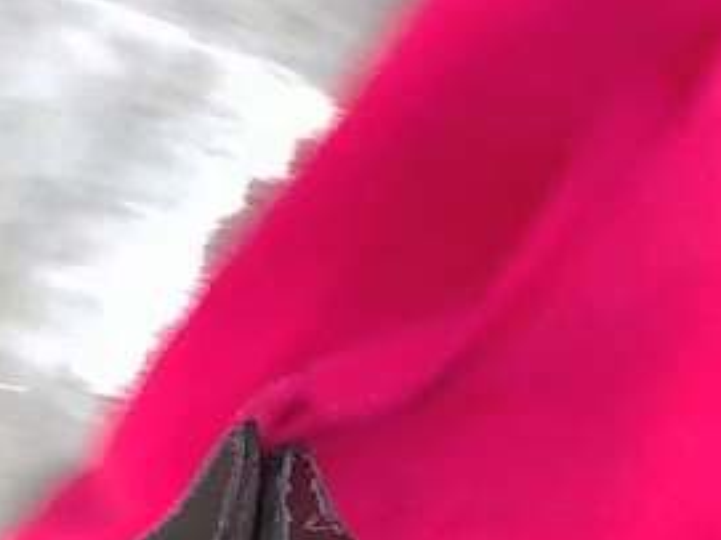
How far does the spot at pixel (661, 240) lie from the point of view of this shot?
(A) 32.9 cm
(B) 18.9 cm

(B) 18.9 cm

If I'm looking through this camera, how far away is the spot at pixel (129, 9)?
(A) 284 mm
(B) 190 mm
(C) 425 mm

(B) 190 mm

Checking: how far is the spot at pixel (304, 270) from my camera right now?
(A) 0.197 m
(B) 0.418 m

(A) 0.197 m

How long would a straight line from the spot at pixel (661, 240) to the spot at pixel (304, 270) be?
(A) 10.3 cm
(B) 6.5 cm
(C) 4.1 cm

(B) 6.5 cm

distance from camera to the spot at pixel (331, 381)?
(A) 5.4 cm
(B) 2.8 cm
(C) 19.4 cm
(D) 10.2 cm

(C) 19.4 cm

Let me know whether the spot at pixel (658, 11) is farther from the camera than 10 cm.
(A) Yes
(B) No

(A) Yes

